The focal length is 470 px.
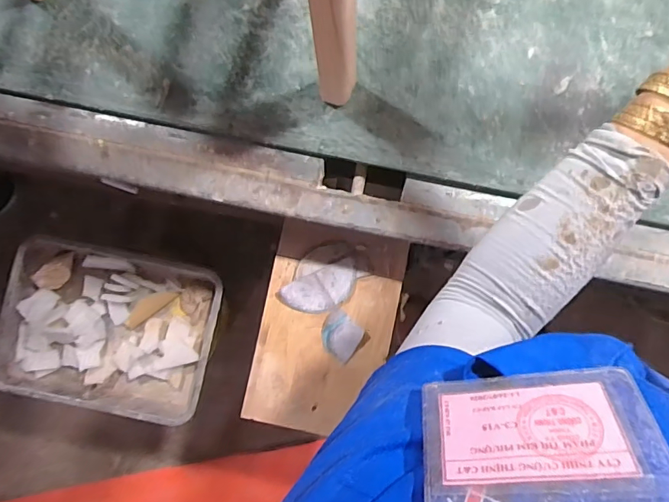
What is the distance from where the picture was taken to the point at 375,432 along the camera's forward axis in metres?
0.250

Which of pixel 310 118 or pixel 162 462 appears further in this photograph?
pixel 162 462

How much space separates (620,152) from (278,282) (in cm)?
53.0

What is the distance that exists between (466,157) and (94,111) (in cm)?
50.4

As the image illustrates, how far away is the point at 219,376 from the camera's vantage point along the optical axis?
1333 mm

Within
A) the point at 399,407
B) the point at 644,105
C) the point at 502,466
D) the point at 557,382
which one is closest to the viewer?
the point at 502,466

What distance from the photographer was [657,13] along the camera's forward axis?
62.1 centimetres

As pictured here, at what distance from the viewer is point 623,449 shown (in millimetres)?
194

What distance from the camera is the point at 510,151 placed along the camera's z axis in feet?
2.006

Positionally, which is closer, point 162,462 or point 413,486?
point 413,486

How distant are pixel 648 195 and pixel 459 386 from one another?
0.186 m

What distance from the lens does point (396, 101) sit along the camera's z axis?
62.3 cm

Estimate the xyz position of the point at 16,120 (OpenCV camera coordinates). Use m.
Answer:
(-0.431, -0.177, 0.655)

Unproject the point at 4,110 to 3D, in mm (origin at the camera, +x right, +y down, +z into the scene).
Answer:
(-446, -190, 655)

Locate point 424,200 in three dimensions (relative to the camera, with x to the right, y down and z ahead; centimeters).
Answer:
(12.0, -6.7, 62.2)

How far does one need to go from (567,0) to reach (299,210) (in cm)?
46.3

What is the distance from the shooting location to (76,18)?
2.177 ft

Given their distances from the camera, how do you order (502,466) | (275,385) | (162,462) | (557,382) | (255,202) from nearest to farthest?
(502,466) → (557,382) → (255,202) → (275,385) → (162,462)

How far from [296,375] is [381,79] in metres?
0.447

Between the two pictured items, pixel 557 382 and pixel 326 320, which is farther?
pixel 326 320

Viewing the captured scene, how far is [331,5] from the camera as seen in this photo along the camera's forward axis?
419mm

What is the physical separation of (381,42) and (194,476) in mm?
1315

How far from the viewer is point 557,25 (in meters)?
0.623
